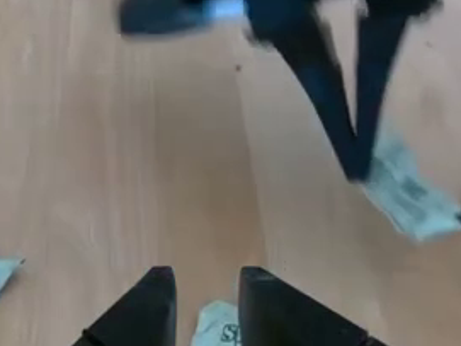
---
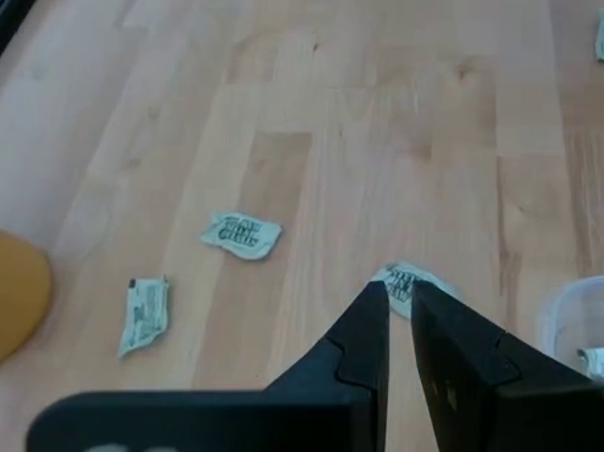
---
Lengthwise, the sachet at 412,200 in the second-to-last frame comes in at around 1.6 in.
